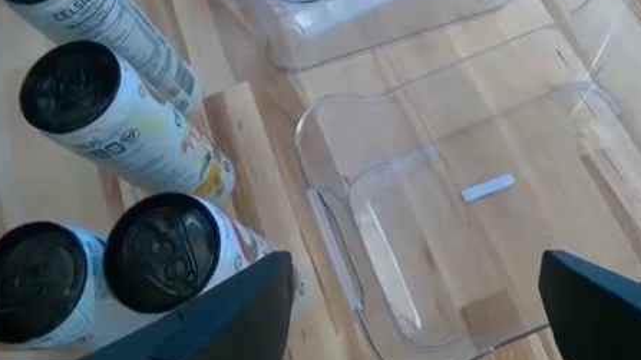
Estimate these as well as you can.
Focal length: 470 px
Which way, left or right, should the soda can @ (177, 247) be dragged across the image to reach the white can @ (36, 277)?
left

moving the gripper 5 centimetres forward: do the fingertips end up past the soda can @ (177, 247)? Write 1 for yes and 0 for no.
0

